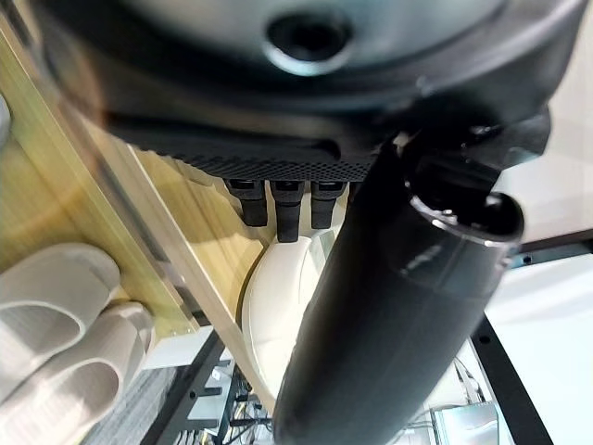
depth of the surface at (251, 209)
A. 9.9 in
B. 5.9 in
C. 16.6 in
B. 5.9 in

How far is the surface at (18, 171) from me, looking through this camera?
A. 12.3 in
B. 22.8 in
A. 12.3 in

What is the distance between the camera and the surface at (201, 197)?
A. 5.7 in
B. 3.1 in
A. 5.7 in

Checking: how far is the surface at (345, 165) from my camera right now?
A. 1.8 in
B. 1.2 in
C. 0.8 in
D. 2.8 in
D. 2.8 in

What's the depth of the surface at (435, 109) in this frame?
A. 1.9 in
B. 1.3 in
A. 1.9 in

Guess how far the surface at (341, 260) is from the lens.
A. 2.3 in
B. 1.3 in
A. 2.3 in

